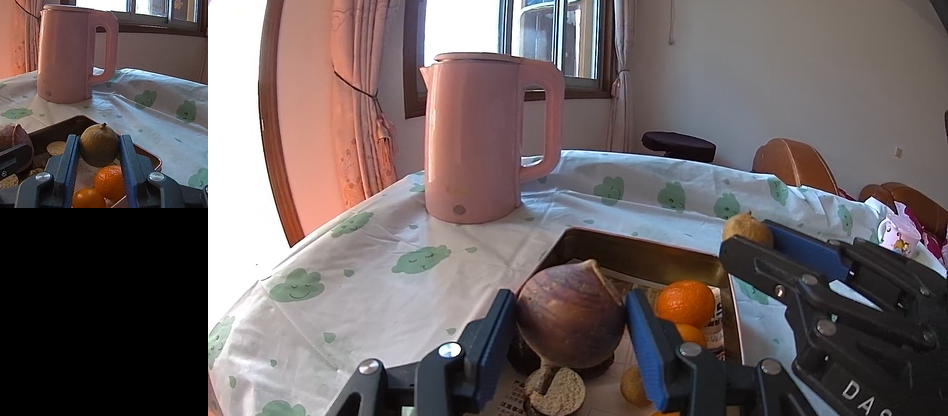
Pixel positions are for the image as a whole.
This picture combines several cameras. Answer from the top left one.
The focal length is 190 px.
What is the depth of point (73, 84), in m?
0.422
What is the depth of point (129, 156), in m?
0.094
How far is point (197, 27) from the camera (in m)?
1.960
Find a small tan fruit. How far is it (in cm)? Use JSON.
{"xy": [99, 149], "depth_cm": 11.0}
